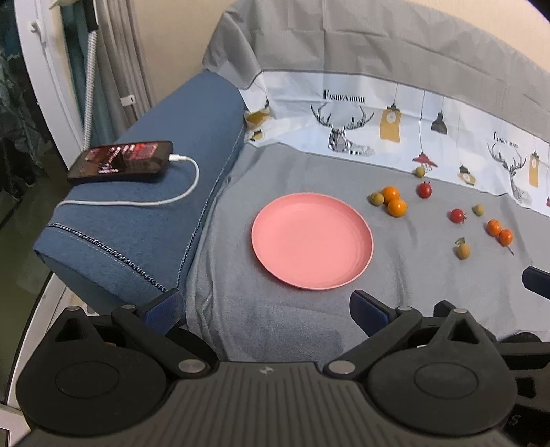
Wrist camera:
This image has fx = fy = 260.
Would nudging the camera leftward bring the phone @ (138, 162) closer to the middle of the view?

yes

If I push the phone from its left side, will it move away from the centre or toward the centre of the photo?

toward the centre

